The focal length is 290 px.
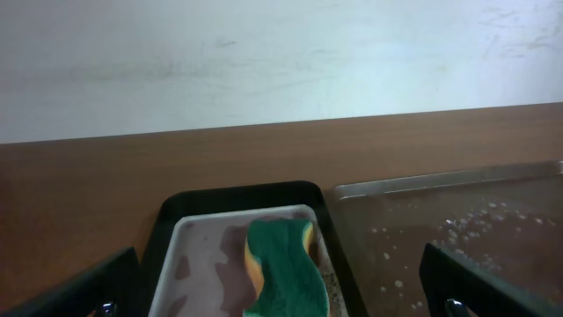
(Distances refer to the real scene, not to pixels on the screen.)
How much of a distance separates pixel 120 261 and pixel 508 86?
0.815 metres

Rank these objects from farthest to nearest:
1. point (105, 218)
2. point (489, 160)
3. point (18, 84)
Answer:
point (18, 84) → point (489, 160) → point (105, 218)

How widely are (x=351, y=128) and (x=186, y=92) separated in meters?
0.344

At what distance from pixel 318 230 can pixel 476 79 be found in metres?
0.554

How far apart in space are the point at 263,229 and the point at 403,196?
0.204 metres

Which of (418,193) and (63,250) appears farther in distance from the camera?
(418,193)

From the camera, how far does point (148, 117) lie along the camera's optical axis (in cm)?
59.7

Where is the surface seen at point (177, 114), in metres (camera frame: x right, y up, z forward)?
(-0.220, 0.095, 0.599)

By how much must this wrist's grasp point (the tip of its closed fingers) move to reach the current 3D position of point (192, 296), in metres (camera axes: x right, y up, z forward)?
(-0.083, -0.094, 0.170)

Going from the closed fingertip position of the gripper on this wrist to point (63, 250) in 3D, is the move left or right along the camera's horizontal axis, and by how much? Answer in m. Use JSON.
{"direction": "left", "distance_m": 0.252}

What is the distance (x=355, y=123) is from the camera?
60.9cm

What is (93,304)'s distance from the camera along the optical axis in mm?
74

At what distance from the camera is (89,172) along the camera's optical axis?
480 mm

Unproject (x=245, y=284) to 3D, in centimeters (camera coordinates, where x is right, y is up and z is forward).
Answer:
(-3.5, -12.0, 27.4)

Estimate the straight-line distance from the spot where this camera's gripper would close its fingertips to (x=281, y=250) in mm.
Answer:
185

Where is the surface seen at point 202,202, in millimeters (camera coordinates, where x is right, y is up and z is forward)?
(-99, -53, 357)

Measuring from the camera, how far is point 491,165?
450 millimetres

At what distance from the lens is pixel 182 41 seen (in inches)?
20.96

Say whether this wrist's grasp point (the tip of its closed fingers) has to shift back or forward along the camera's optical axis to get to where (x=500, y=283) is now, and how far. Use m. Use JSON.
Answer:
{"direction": "back", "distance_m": 0.030}

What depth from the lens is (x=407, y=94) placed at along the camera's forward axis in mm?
628

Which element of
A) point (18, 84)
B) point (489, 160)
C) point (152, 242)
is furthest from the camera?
point (18, 84)

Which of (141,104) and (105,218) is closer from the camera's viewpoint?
(105,218)

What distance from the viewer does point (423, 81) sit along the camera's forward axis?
24.25 inches

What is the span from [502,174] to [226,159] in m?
0.428

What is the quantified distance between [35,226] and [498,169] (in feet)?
2.113

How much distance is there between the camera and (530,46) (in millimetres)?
598
